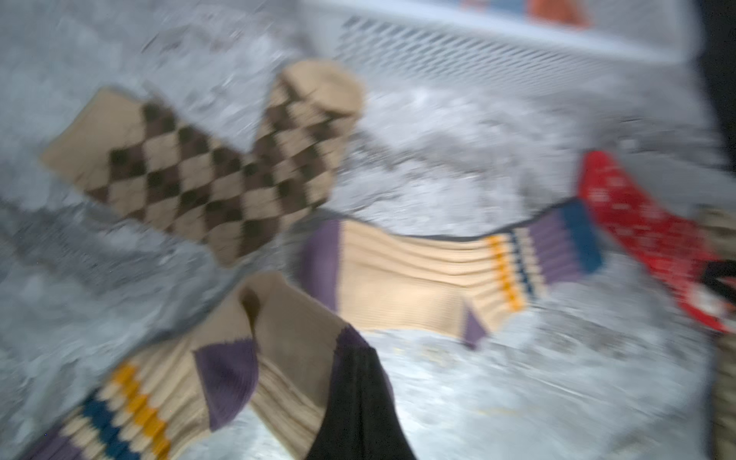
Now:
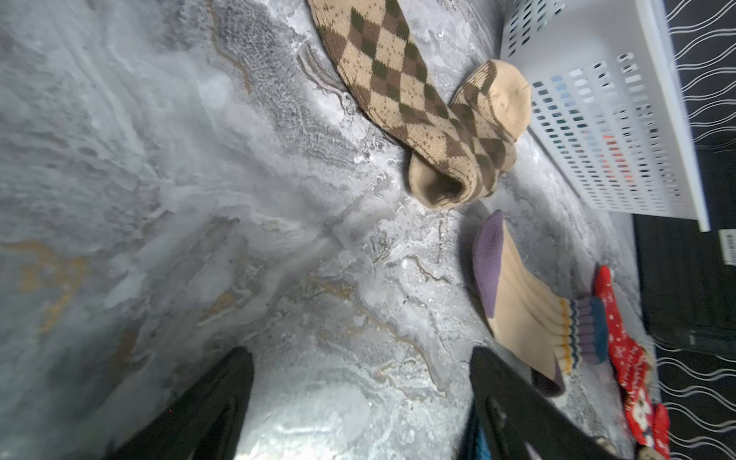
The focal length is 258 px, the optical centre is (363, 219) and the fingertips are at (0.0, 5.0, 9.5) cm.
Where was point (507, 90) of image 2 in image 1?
[321, 79]
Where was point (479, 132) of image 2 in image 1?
[289, 151]
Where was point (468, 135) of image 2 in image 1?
[264, 173]
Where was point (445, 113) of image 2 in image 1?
[238, 165]
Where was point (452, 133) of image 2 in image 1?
[234, 190]
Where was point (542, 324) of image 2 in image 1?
[448, 283]
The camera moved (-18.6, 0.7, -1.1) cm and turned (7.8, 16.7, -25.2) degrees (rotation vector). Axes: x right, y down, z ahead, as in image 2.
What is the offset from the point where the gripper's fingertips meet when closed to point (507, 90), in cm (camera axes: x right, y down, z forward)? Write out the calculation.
In image 1: (321, 79)
Lens distortion: small
Without the rotation = (321, 79) rotated by (-7.8, -16.7, 25.2) degrees = (304, 94)
Parallax in x = 304 − 507 = -203 px
Pixels from centre = 304 − 363 = -59 px
Depth = (focal length × move right − pixels from centre × move ahead) / parallax = (258 × (-18.6) − (-59) × (-1.1)) / (-203) = (-4798.8 − 64.9) / (-203) = -4863.7 / (-203) = 24.0 cm
Right of the camera ≈ 13.5 cm
Down from the camera ≈ -11.2 cm
From the fingertips = (right, down, depth) − fingertips = (13.5, -11.2, 24.0) − (0.0, 5.0, 9.5) = (13.5, -16.2, 14.5) cm
Between the fingers? no
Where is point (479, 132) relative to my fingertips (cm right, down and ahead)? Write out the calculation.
In image 1: (289, 151)
Lens distortion: small
Without the rotation = (289, 151) rotated by (-7.8, -16.7, 25.2) degrees = (238, 137)
Parallax in x = 238 − 479 = -241 px
Pixels from centre = 238 − 363 = -125 px
Depth = (focal length × move right − pixels from centre × move ahead) / parallax = (258 × (-18.6) − (-125) × (-1.1)) / (-241) = (-4798.8 − 137.5) / (-241) = -4936.3 / (-241) = 20.5 cm
Right of the camera ≈ 9.3 cm
Down from the camera ≈ -6.5 cm
From the fingertips = (right, down, depth) − fingertips = (9.3, -6.5, 20.5) − (0.0, 5.0, 9.5) = (9.3, -11.5, 11.0) cm
Between the fingers? no
